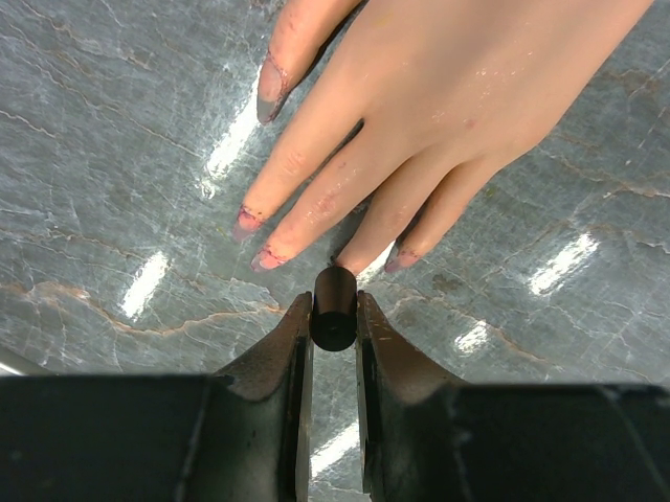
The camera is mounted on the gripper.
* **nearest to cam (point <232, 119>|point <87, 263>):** Point <232, 119>.
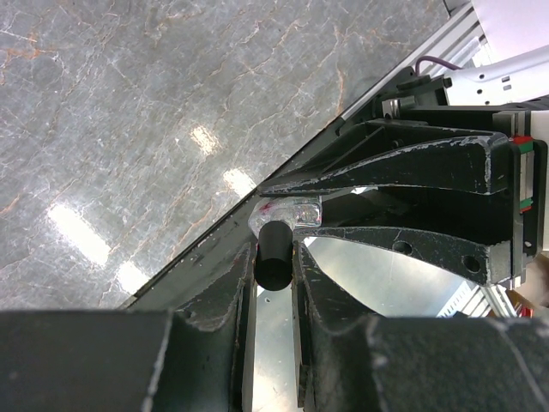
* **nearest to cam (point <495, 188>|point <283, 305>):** Point <495, 188>.
